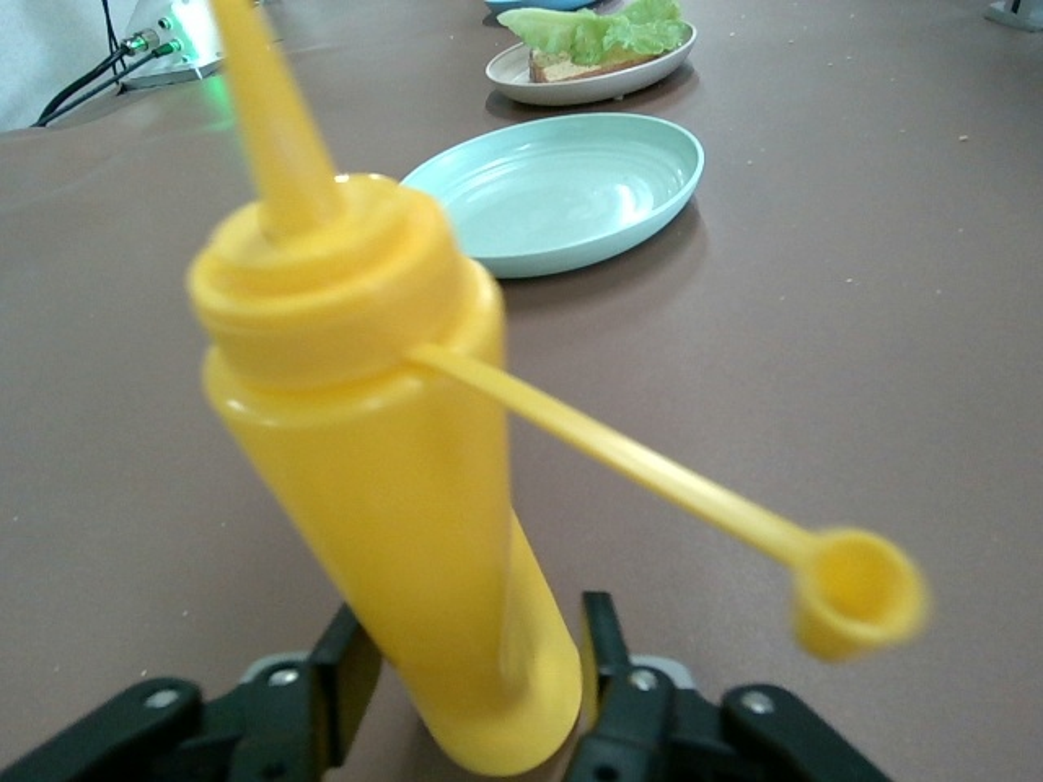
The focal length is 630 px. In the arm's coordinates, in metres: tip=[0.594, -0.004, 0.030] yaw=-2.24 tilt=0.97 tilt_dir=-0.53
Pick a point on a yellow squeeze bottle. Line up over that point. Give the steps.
Yellow squeeze bottle: pixel (334, 276)
Going straight down, the gripper lands at: (513, 680)
Offset right in the picture ≈ 0.012 m (as if seen from straight overhead; perspective puts the point's pixel left of the landing spot)
Offset up in the picture ≈ -0.020 m (as if seen from straight overhead; perspective puts the point's pixel above the landing spot)
Picture right, in the arm's axes = (cos(yaw), sin(yaw)) = (cos(-2.24), sin(-2.24)) = (-0.620, -0.784)
Picture up, in the arm's axes = (-sin(yaw), cos(yaw)) = (0.784, -0.620)
Move = offset right · picture right + offset up · picture up = 0.012 · (-0.620, -0.784) + (-0.020) · (0.784, -0.620) = (-0.023, 0.003) m
New position = tip + move = (0.594, -0.004) + (-0.023, 0.003) = (0.571, -0.001) m
Length of the move = √((-0.023)² + 0.003²) = 0.023 m
Lined up already (within 0.02 m)? 0.023 ≥ 0.02, so no
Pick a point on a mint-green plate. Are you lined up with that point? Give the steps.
Mint-green plate: pixel (545, 196)
Going straight down, the gripper lands at: (513, 680)
Offset right in the picture ≈ 0.022 m
Offset up in the picture ≈ 0.318 m
Picture right, in the arm's axes = (cos(yaw), sin(yaw)) = (cos(-2.24), sin(-2.24)) = (-0.620, -0.784)
Picture up, in the arm's axes = (-sin(yaw), cos(yaw)) = (0.784, -0.620)
Move = offset right · picture right + offset up · picture up = 0.022 · (-0.620, -0.784) + 0.318 · (0.784, -0.620) = (0.236, -0.214) m
New position = tip + move = (0.594, -0.004) + (0.236, -0.214) = (0.830, -0.218) m
Length of the move = √(0.236² + (-0.214)²) = 0.319 m
Lined up (within 0.02 m)? 0.319 ≥ 0.02, so no
